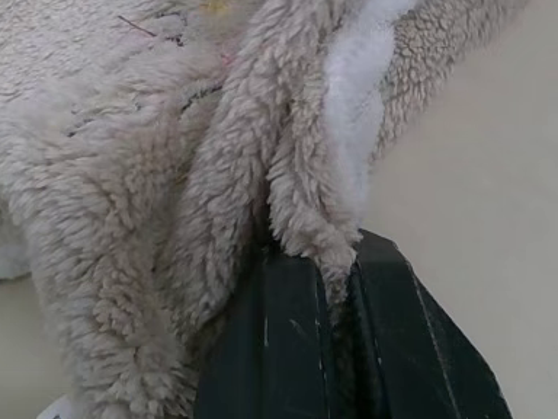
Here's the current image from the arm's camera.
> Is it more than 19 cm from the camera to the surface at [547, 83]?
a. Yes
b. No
b
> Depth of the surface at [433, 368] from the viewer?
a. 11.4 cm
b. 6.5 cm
b
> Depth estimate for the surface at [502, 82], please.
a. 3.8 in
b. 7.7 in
a
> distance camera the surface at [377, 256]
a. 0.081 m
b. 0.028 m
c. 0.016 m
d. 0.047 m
a
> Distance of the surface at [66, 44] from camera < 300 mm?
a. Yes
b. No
a
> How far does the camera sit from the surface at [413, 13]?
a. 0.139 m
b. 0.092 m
b
